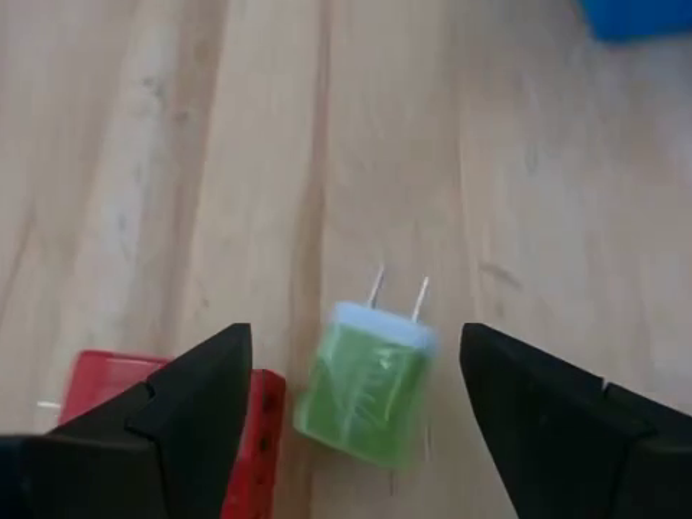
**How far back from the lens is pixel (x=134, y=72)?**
Around 19.7cm

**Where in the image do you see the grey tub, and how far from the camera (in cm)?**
No grey tub visible

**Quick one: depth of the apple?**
Not in the image

